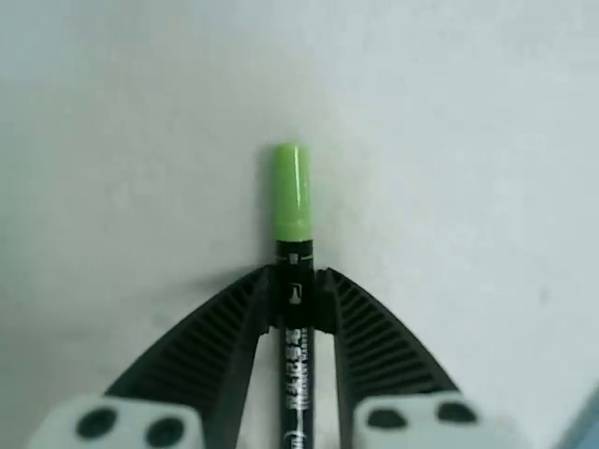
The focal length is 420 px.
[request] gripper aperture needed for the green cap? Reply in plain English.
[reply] My estimate is 1.1 centimetres.
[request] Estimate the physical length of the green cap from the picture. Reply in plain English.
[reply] It measures roughly 2.9 centimetres.
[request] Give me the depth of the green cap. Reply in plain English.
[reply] Around 12.5 centimetres.
